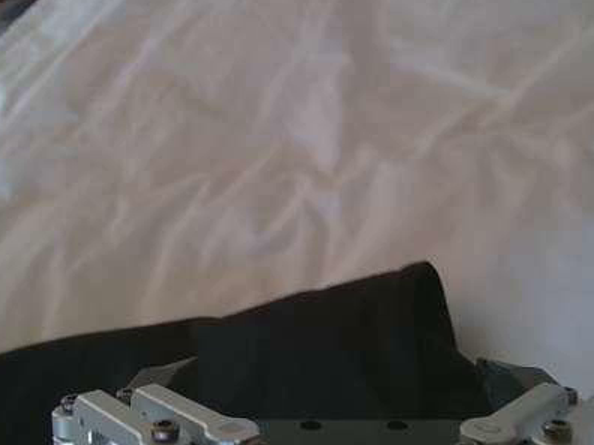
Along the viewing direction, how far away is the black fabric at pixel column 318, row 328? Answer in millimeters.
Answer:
Depth: 278 mm.
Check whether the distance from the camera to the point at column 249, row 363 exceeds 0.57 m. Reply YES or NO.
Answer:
NO
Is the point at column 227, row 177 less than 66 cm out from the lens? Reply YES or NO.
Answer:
YES
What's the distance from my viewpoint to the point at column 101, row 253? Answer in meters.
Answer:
0.424 m from the camera.
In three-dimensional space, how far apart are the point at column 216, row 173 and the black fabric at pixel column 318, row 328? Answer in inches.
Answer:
About 8.4 in apart.
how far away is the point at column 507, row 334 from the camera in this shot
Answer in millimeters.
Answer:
About 269 mm from the camera.
